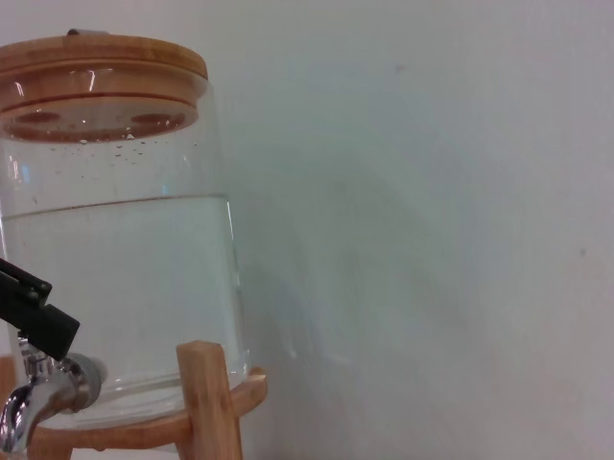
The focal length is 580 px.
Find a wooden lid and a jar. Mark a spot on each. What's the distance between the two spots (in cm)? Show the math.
Wooden lid: at (20, 57), depth ≈ 31.7 cm
Jar: at (113, 201), depth ≈ 34.1 cm
Offset across the image ≈ 8.8 cm
Depth offset = 34.1 - 31.7 = 2.4 cm
Distance = √(offset across the image² + depth offset²) = √(8.8² + 2.4²) = 9.1 cm
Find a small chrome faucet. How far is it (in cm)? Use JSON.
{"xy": [64, 380], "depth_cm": 31.7}
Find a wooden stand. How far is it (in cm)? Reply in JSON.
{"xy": [203, 431], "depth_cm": 32.3}
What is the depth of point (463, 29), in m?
0.407
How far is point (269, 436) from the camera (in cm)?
53.0
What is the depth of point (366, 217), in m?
0.457
